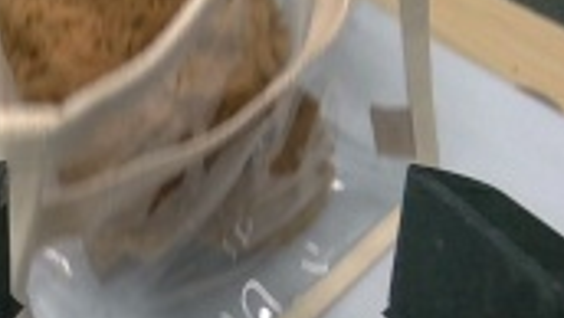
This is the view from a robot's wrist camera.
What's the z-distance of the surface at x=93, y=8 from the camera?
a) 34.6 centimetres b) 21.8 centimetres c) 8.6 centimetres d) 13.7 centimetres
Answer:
b
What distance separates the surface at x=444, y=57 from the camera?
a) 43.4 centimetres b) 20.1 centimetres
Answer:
a
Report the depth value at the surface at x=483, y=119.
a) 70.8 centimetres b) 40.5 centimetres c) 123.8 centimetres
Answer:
b
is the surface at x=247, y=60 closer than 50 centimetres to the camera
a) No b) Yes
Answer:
b
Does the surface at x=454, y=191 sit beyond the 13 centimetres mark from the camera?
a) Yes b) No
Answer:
b
